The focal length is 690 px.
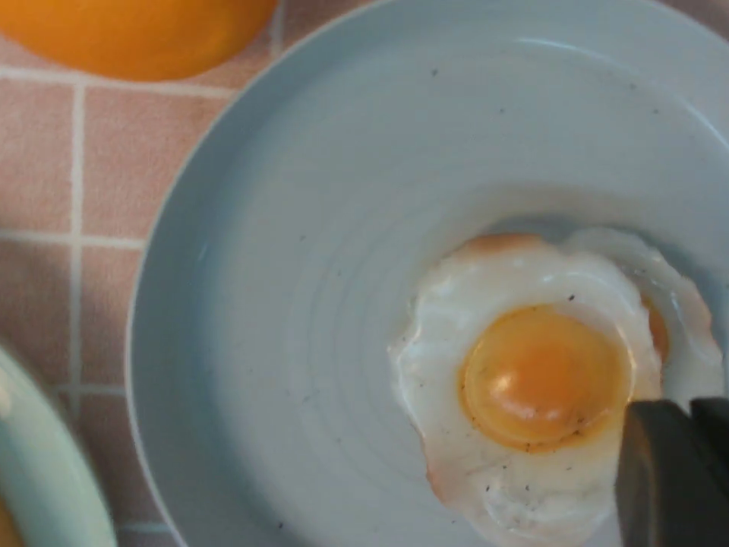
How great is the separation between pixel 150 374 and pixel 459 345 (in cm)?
8.0

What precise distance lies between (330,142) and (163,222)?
0.046 m

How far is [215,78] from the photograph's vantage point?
0.599 ft

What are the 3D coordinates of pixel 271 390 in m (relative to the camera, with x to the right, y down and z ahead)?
(-0.026, 0.032, 0.191)

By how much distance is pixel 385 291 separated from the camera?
18.8cm

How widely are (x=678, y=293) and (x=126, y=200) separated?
152 mm

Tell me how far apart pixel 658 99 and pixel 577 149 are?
23 mm

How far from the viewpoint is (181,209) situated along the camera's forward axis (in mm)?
170

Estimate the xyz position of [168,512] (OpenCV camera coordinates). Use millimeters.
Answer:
(-51, 62, 181)

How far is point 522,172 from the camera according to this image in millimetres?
183

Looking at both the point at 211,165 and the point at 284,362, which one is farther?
the point at 284,362

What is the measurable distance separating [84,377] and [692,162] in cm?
17.3

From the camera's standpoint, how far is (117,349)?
0.633ft

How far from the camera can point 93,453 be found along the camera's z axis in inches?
7.75

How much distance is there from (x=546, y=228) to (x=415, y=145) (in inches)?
1.66

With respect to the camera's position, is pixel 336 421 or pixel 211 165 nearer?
pixel 211 165

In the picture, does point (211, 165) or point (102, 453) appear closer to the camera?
point (211, 165)

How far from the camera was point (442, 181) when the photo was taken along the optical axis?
18.4 centimetres

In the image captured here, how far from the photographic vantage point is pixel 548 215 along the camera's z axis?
185mm

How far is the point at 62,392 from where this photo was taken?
194 millimetres

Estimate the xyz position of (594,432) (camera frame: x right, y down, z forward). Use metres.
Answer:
(0.060, 0.041, 0.176)
